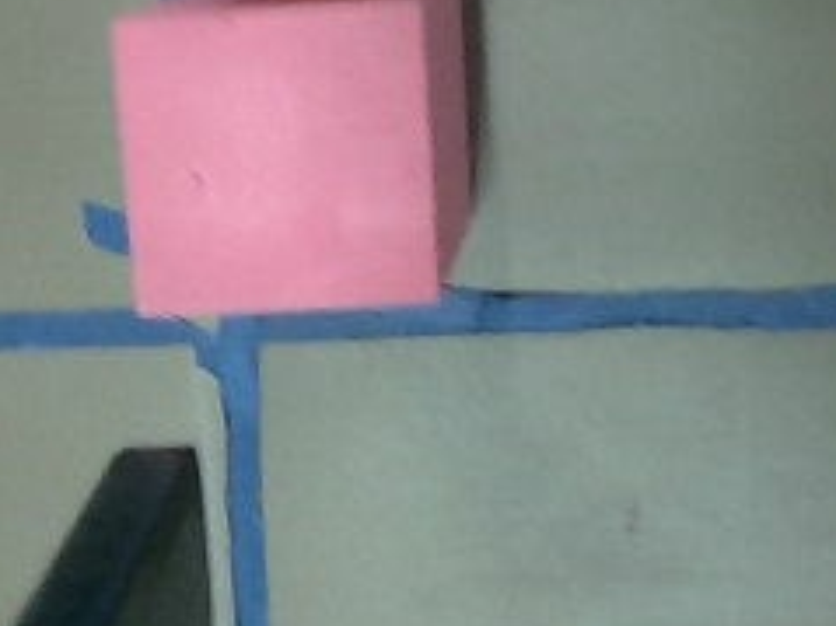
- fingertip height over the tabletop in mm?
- Approx. 201 mm.
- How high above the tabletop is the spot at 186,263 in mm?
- Approx. 59 mm.
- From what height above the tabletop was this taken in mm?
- Approx. 349 mm.
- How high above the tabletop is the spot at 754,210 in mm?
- Approx. 0 mm.
